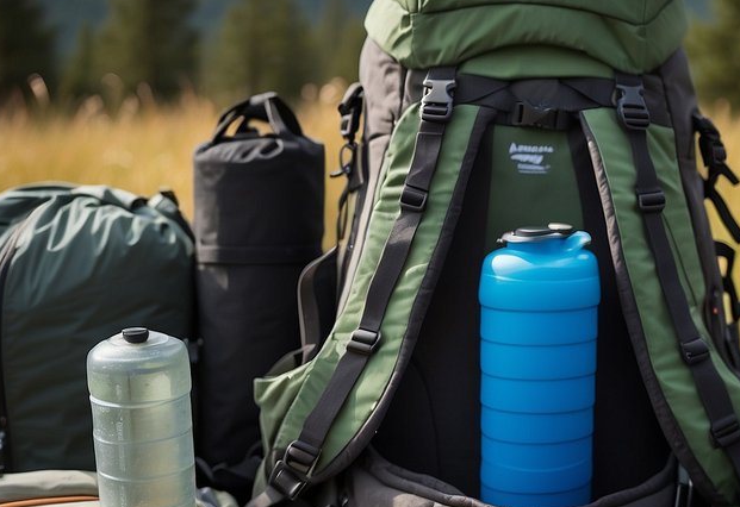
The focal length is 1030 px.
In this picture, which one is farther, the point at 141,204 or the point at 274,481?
the point at 141,204

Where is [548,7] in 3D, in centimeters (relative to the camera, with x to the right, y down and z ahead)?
(54, -74, 313)

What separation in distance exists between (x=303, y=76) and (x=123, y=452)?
172ft

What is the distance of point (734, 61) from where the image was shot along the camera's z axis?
130 ft

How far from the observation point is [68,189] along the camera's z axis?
4012mm

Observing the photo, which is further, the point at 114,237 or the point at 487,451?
the point at 114,237

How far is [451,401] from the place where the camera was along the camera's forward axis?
3118 millimetres

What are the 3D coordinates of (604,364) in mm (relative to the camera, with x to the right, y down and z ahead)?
(715, 339, 3077)

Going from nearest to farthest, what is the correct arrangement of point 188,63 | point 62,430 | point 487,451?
point 487,451 → point 62,430 → point 188,63

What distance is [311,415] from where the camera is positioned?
10.3ft

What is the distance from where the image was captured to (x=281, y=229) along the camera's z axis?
3.64 metres

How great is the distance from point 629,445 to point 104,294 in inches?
71.3

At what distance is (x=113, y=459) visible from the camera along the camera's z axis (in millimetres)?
2851

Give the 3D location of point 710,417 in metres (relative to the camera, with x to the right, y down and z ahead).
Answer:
(1.01, 0.49, 2.96)

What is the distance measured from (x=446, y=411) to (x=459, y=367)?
14 cm

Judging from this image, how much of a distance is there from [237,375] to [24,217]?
0.95 metres

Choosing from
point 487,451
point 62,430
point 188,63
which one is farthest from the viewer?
point 188,63

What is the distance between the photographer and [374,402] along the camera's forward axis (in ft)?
10.0

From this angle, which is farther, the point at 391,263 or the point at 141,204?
the point at 141,204

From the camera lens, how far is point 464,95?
3154 mm

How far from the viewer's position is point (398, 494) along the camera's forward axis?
119 inches

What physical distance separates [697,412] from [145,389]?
1.58 metres

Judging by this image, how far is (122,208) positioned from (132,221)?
0.11 meters
